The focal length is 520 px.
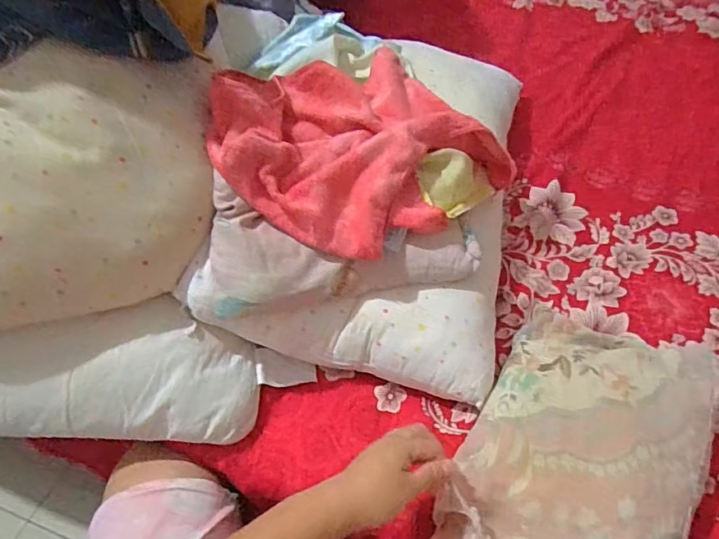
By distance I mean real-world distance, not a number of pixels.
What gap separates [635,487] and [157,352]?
527 millimetres

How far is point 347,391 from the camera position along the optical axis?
26.14 inches

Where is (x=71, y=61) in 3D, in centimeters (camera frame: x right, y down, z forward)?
(-29.1, -21.2, 55.5)

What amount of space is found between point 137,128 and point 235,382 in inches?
11.79

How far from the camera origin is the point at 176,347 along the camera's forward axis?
60.8cm

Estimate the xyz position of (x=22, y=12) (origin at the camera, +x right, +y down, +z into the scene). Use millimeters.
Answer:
(-327, -251, 538)

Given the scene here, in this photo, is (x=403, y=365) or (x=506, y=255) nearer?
(x=403, y=365)

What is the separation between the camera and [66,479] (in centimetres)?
115.2

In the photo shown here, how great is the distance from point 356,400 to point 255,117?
0.358 m

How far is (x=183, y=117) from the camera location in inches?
23.48

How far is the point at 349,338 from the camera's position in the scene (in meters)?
0.630

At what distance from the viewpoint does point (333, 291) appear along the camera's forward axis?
61.5cm

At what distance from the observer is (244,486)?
2.017 feet

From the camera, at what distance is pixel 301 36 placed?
0.795 m

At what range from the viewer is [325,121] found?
63.9cm

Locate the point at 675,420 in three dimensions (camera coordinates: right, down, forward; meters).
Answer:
(0.355, 0.169, 0.549)

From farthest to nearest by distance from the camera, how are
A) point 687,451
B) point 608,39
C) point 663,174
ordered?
point 608,39 → point 663,174 → point 687,451

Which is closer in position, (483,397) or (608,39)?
(483,397)

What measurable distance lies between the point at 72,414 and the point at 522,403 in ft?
1.630

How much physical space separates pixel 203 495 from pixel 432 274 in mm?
356

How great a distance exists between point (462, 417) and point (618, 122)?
680mm

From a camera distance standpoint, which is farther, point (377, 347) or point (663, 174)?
point (663, 174)

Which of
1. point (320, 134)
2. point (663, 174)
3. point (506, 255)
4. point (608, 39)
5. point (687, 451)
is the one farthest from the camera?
point (608, 39)
